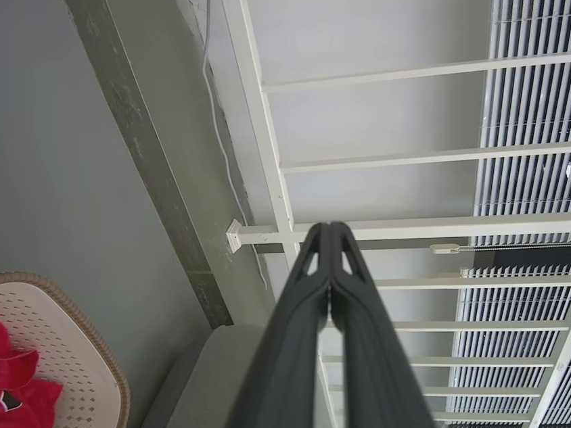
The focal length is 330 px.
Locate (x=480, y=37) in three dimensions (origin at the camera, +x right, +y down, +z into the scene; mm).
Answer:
(476, -434, 760)

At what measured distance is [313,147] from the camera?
1.01 m

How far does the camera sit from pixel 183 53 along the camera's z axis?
0.75 metres

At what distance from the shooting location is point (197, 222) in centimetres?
78.3

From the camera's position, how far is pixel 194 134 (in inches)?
30.89

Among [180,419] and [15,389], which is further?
[180,419]

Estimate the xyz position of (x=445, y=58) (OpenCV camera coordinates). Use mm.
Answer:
(406, -398, 804)

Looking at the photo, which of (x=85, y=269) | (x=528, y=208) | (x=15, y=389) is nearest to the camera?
(x=15, y=389)

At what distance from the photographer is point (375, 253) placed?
1.11 m

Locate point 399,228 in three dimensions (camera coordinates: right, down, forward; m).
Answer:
(0.292, 0.036, 0.827)

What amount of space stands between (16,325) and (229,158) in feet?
2.09

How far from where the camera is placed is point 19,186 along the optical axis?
1.566 feet

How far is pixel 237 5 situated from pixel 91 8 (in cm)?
24.3

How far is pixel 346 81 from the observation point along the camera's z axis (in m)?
0.66

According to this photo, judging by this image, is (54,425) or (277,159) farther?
(277,159)

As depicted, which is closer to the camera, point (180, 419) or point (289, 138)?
point (180, 419)

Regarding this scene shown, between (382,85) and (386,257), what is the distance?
55.6 cm

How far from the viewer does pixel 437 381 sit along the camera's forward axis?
1.16m

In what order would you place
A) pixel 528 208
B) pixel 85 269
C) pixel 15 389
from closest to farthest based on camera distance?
pixel 15 389, pixel 85 269, pixel 528 208

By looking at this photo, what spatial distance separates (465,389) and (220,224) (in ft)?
3.29

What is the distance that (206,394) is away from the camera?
2.041ft

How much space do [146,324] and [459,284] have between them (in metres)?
0.79

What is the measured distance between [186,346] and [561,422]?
5.099 feet
